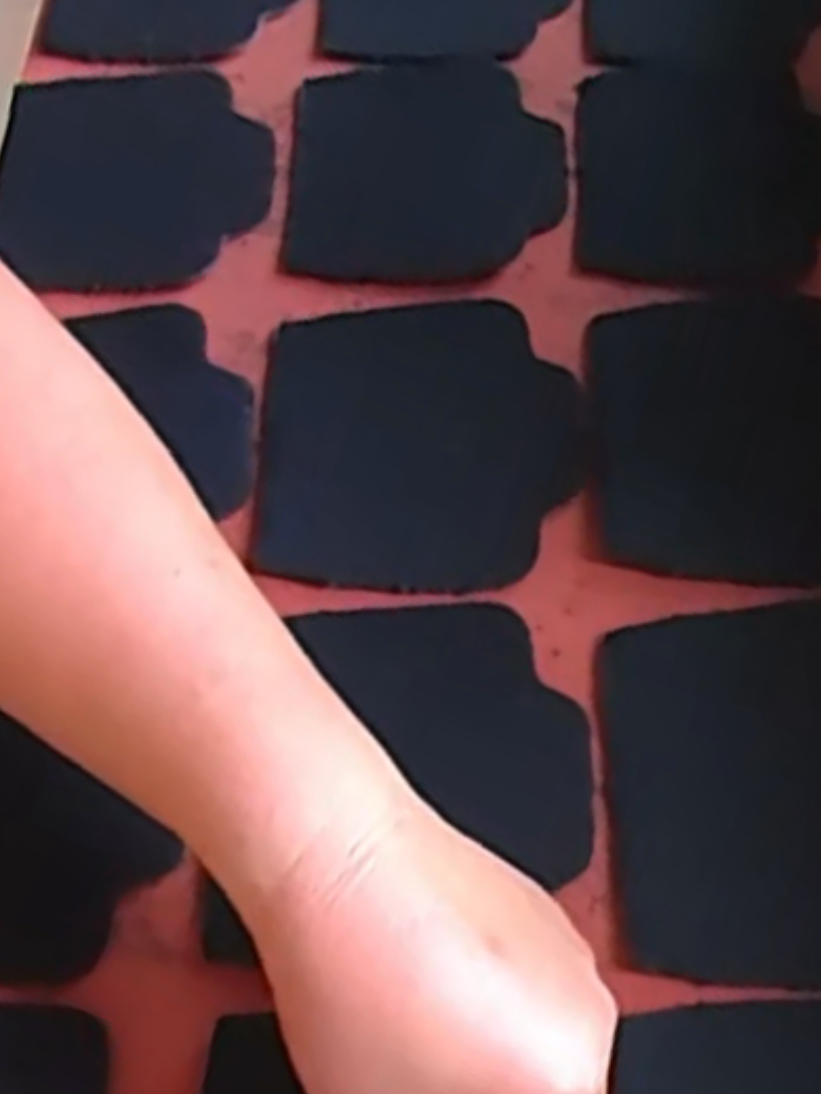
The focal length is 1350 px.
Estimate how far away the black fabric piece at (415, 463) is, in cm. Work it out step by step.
Endpoints: (259, 445), (580, 445)
Actual span ≈ 12.0 cm
Span in the image = 580 − 259 = 321 px
Distance from the camera = focal length × actual span ÷ span in the image = 1350 × 12.0 ÷ 321 = 50.5 cm
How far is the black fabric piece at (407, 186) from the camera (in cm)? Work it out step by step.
Endpoints: (288, 173), (567, 173)
Actual span ≈ 11.9 cm
Span in the image = 567 − 288 = 279 px
Distance from the camera = focal length × actual span ÷ span in the image = 1350 × 11.9 ÷ 279 = 57.6 cm
